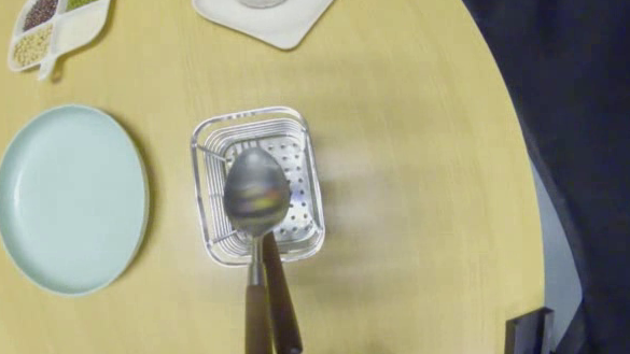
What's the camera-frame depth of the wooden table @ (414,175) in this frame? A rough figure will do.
Around 0.30 m

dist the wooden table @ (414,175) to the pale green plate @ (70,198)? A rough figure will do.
Around 0.33 m

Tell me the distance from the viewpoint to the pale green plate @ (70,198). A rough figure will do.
Around 0.29 m

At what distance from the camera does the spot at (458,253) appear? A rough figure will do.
Around 0.29 m

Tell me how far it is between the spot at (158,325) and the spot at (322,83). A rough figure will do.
Around 0.31 m

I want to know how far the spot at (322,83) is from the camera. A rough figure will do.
Around 0.31 m

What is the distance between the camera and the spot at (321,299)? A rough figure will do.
Around 0.29 m

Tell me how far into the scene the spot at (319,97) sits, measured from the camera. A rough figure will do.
Around 0.31 m

